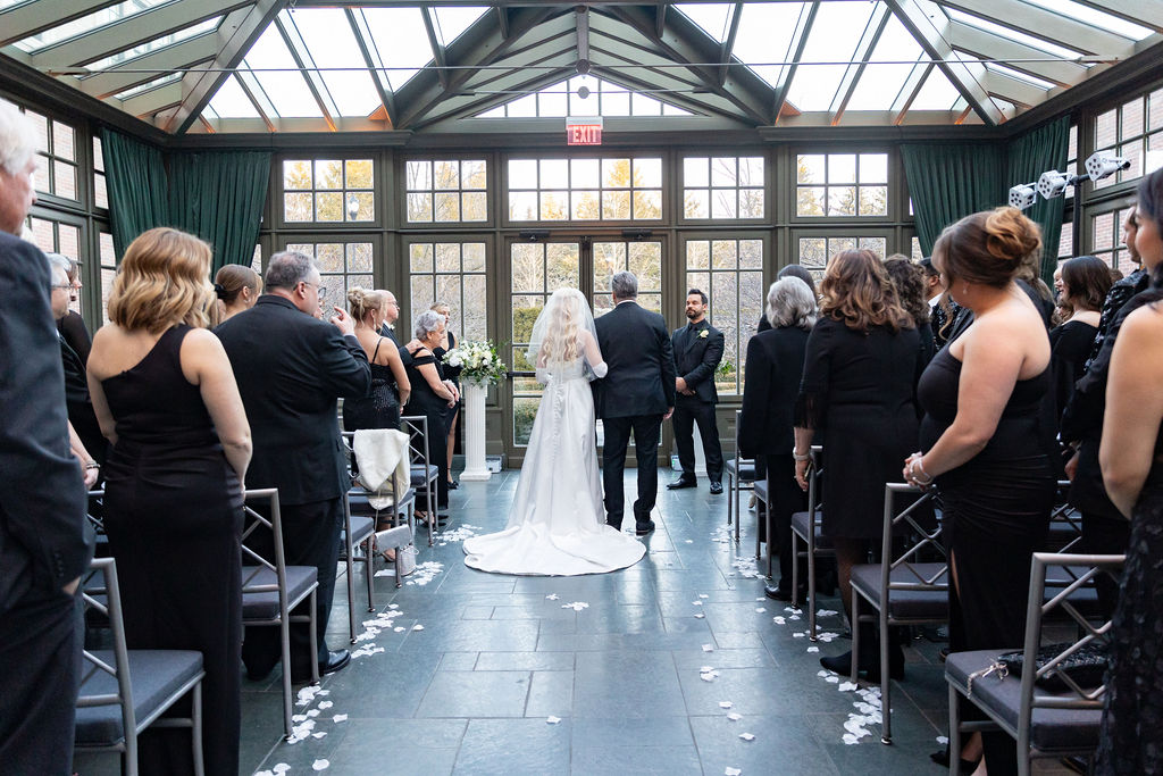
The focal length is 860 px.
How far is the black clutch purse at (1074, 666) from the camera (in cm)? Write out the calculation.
Opposite edges: (998, 662), (1107, 656)
True size ≈ 23.9 cm
Size in the image = √((1107 - 998)² + (662 - 656)²) = 109 px
Distance from the camera = focal length × true size / size in the image = 860 × 23.9 / 109 = 188.6 cm
